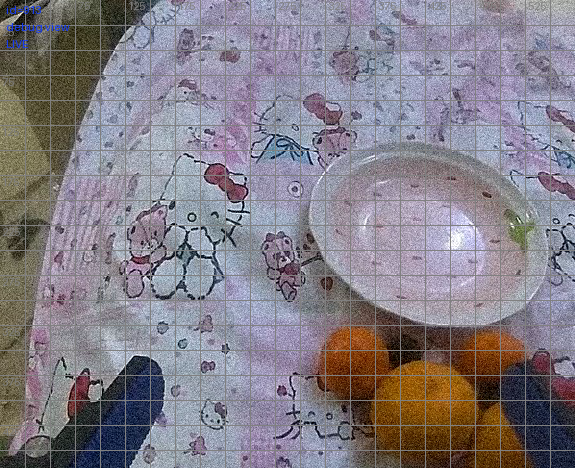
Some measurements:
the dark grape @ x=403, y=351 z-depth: 10 inches
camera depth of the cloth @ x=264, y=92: 18 inches
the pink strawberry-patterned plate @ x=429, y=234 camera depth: 13 inches
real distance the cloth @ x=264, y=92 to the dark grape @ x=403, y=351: 13 inches
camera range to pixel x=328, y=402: 9 inches
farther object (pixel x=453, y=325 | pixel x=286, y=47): Pixel x=286, y=47
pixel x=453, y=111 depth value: 17 inches
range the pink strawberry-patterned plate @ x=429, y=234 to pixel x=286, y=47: 13 inches
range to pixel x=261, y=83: 18 inches
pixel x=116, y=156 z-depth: 15 inches
